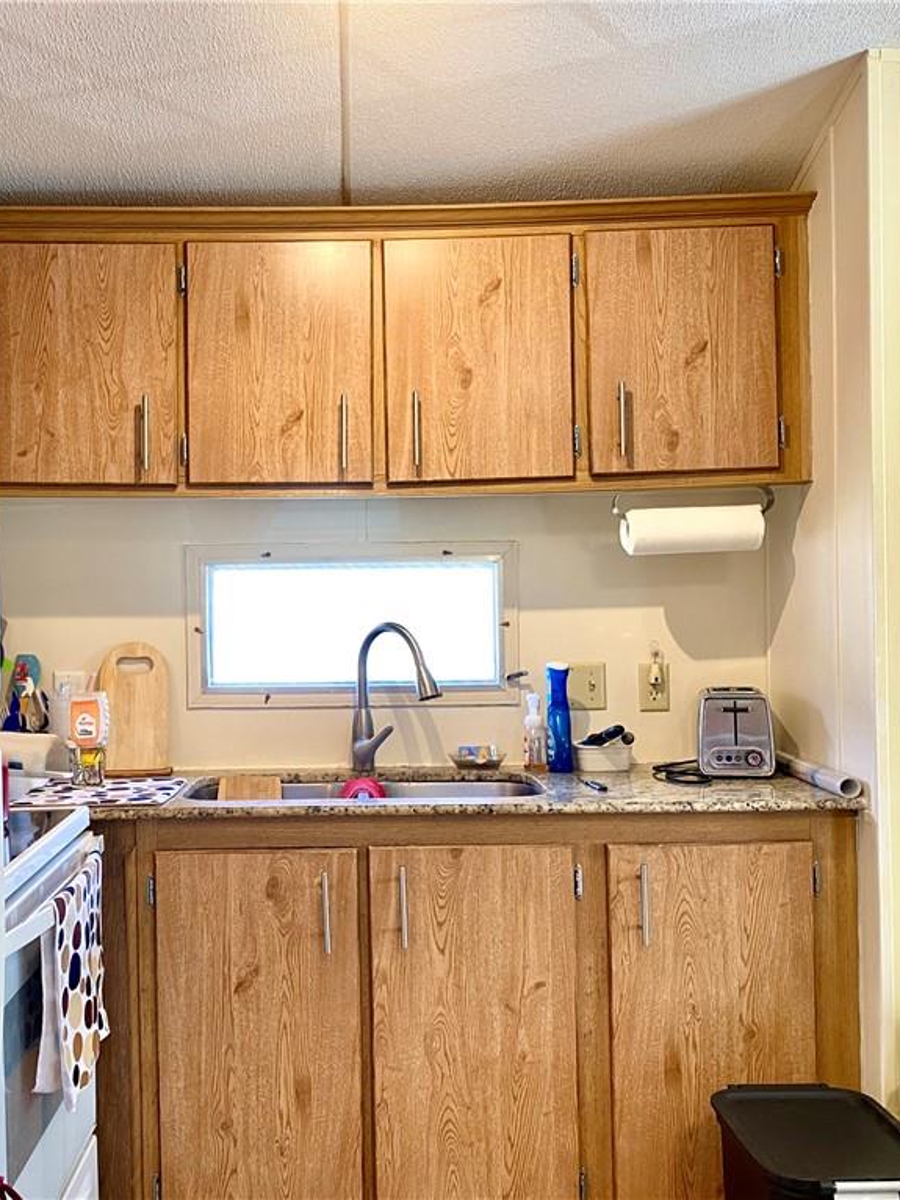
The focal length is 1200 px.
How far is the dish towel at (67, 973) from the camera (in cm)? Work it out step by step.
Opposite edges: (86, 852), (75, 1107)
Actual span ~ 44.1 cm
Apparent span = sqrt((86 - 75)**2 + (1107 - 852)**2) = 255 px
Depth = focal length * actual span / apparent span = 1200 * 44.1 / 255 = 207.5 cm
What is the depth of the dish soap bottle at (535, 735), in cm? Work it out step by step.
Opposite edges: (533, 691), (535, 770)
Actual span ~ 18.5 cm
Apparent span = sqrt((535 - 533)**2 + (770 - 691)**2) = 79 px
Depth = focal length * actual span / apparent span = 1200 * 18.5 / 79 = 281.0 cm
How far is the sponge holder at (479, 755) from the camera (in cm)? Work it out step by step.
Opposite edges: (450, 758), (502, 756)
Actual span ~ 12.3 cm
Apparent span = sqrt((502 - 450)**2 + (758 - 756)**2) = 52 px
Depth = focal length * actual span / apparent span = 1200 * 12.3 / 52 = 283.8 cm
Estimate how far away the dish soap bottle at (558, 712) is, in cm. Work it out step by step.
Opposite edges: (553, 663), (562, 774)
Actual span ~ 26.1 cm
Apparent span = sqrt((562 - 553)**2 + (774 - 663)**2) = 111 px
Depth = focal length * actual span / apparent span = 1200 * 26.1 / 111 = 282.2 cm
